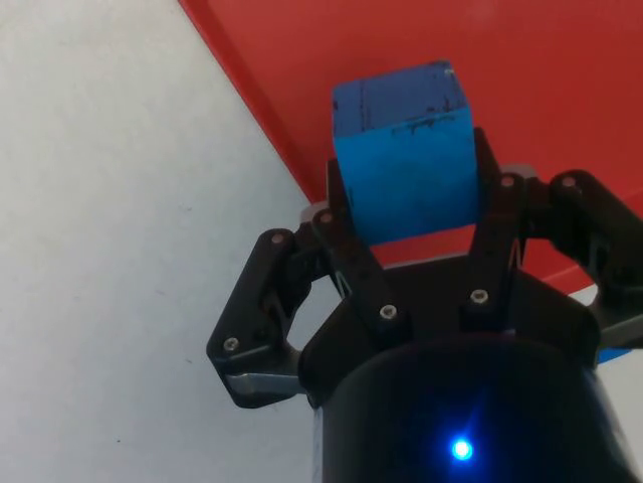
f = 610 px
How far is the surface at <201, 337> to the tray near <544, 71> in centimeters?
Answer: 29.8
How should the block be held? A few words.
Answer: Firmly, by opposite sides
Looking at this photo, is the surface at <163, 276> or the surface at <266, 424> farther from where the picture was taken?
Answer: surface at <266, 424>
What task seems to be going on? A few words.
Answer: Picking and placing a block
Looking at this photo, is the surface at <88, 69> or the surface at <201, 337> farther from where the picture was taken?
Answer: surface at <201, 337>
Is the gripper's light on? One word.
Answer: Yes
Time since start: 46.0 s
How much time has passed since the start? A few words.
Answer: 46.0 s
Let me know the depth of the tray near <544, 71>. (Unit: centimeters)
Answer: 35.8
